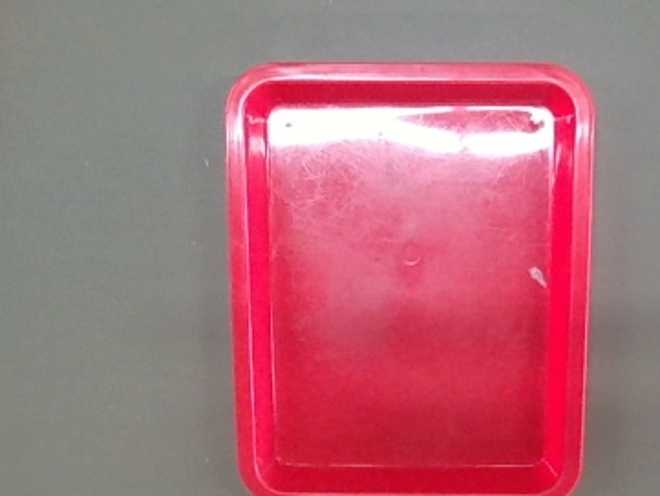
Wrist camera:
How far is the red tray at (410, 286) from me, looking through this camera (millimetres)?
I'd say 547mm.
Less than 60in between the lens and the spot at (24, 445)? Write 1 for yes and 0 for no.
1
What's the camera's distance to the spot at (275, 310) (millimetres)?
About 565mm from the camera.
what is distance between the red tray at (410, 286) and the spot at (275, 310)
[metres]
Estimated: 0.108m.
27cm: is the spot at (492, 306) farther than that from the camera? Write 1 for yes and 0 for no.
1
